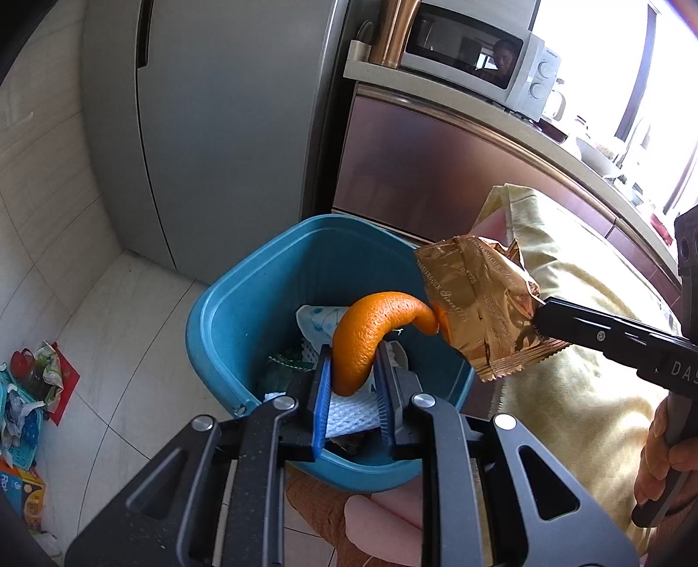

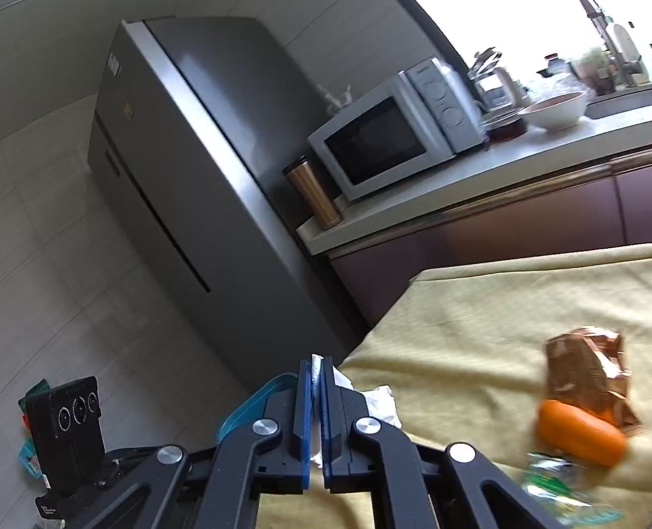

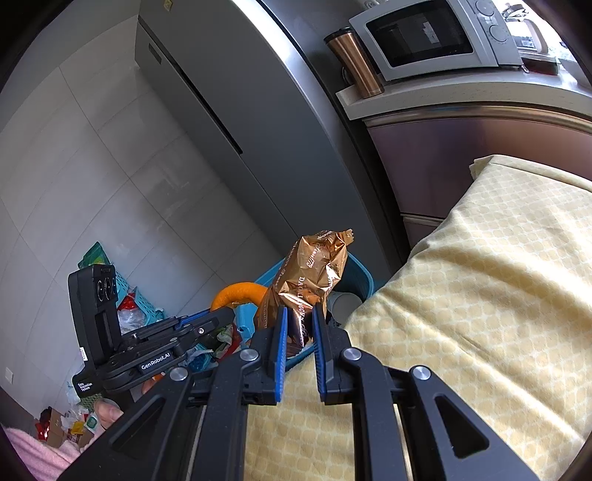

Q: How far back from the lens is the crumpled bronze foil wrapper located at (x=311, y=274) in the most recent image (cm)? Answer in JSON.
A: {"estimate_cm": 13.8}
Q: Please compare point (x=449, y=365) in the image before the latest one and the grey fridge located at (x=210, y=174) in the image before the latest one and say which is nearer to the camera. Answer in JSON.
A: {"estimate": "point (x=449, y=365) in the image before the latest one"}
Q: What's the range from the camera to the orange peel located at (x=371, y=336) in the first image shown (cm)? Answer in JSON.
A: {"estimate_cm": 11.8}
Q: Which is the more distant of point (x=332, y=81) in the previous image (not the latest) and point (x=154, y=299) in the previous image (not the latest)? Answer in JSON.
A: {"estimate": "point (x=154, y=299) in the previous image (not the latest)"}
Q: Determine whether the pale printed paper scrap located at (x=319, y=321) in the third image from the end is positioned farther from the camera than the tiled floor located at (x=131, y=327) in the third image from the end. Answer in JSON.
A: {"estimate": false}
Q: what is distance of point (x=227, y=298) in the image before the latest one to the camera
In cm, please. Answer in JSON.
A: {"estimate_cm": 106.8}
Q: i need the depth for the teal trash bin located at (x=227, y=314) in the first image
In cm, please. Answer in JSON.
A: {"estimate_cm": 19.5}
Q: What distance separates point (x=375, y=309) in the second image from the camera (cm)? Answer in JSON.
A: {"estimate_cm": 83.9}
